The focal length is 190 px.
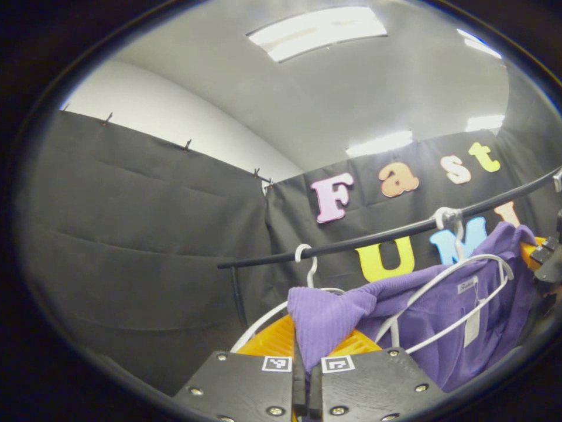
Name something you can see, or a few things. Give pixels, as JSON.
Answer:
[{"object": "empty white hanger", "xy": [310, 280]}, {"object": "pale tag", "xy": [471, 325]}, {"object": "purple garment", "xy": [441, 316]}]

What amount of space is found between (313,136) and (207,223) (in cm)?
220.9

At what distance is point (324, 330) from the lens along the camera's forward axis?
0.080 m

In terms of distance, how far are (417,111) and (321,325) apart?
279.9 centimetres

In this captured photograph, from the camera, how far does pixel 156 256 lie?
2.179ft

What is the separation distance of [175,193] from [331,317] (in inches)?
39.51

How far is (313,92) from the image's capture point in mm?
1736

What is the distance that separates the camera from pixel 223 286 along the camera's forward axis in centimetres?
85.0

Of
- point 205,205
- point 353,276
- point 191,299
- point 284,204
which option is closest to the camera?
point 191,299

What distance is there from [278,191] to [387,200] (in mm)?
777

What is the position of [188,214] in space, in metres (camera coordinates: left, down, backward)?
(0.488, 0.018, -0.897)

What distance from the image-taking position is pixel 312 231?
3.681 ft

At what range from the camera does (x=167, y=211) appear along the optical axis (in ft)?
2.639

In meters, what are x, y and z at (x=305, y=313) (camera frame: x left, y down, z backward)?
(-0.013, 0.072, -0.099)

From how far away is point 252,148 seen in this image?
6.910 ft

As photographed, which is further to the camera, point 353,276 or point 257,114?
point 257,114

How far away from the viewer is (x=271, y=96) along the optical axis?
1.829 m

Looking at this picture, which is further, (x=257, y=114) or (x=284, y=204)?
(x=257, y=114)
